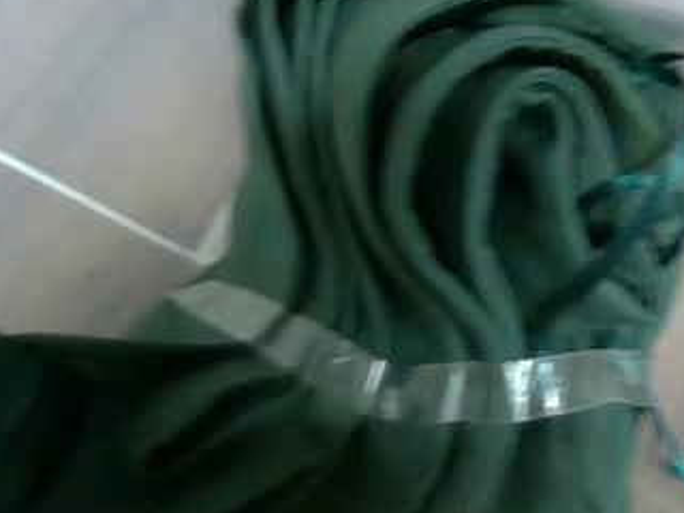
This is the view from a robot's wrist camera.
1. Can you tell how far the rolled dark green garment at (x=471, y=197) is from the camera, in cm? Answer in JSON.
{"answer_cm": 11.9}
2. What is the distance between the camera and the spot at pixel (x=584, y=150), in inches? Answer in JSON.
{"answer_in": 4.6}
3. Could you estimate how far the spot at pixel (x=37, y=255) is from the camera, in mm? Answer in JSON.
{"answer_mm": 279}
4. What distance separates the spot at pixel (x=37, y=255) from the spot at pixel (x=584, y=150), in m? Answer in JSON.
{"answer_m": 0.222}
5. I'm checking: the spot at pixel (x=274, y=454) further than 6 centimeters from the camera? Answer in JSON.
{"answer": true}
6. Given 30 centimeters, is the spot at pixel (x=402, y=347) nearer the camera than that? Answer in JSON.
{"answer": true}
